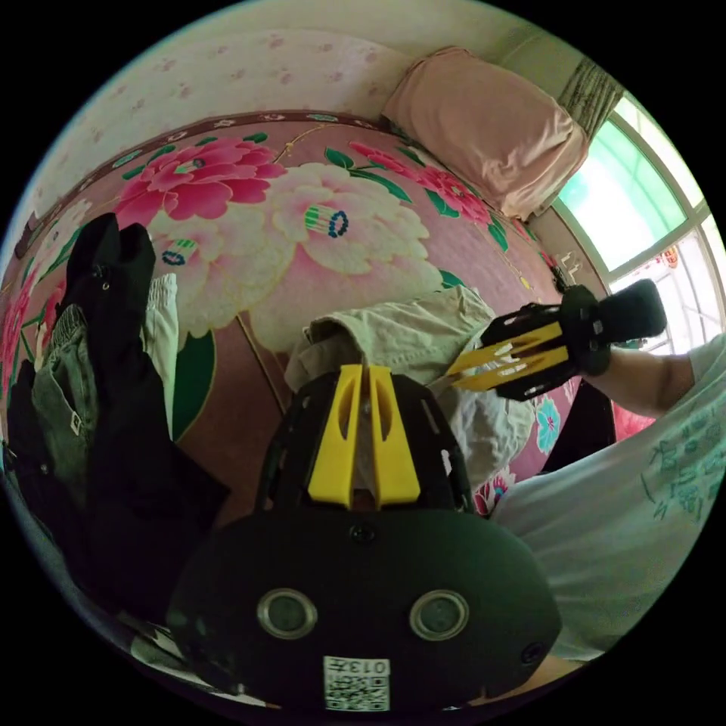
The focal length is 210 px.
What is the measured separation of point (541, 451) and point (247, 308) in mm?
701

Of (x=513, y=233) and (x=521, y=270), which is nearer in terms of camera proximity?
(x=521, y=270)

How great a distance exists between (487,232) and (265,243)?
801 millimetres

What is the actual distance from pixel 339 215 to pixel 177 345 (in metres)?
0.409

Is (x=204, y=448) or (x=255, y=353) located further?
(x=255, y=353)

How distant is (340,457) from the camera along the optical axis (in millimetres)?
72

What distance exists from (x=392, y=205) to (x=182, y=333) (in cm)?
57.4

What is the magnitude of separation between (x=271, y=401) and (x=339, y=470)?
0.213 metres

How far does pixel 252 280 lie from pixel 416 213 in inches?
19.34

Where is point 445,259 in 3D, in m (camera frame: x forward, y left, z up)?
(0.468, -0.197, 0.271)

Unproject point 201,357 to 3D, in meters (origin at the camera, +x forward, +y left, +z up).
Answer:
(0.235, 0.218, 0.016)

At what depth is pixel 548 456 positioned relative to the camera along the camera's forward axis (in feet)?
1.362

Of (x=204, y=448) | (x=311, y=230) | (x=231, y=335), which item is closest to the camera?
(x=204, y=448)

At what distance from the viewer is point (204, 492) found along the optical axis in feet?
0.580

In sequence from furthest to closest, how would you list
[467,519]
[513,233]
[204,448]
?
[513,233], [204,448], [467,519]

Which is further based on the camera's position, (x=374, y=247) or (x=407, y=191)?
(x=407, y=191)

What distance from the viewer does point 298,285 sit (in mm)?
315

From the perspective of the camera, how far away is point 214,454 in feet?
0.675

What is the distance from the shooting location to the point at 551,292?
0.731 m

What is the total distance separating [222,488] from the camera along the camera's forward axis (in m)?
0.194

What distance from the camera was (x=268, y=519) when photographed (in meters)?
0.047

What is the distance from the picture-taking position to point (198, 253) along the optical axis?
0.887ft

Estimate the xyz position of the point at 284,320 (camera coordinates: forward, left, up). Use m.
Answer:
(0.290, 0.116, 0.071)
